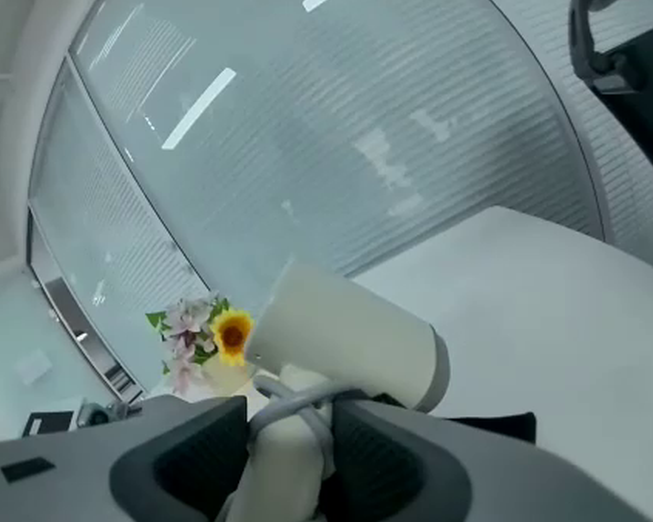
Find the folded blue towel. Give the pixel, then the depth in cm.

I can't spot any folded blue towel.

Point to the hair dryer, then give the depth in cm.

(343, 332), 11 centimetres

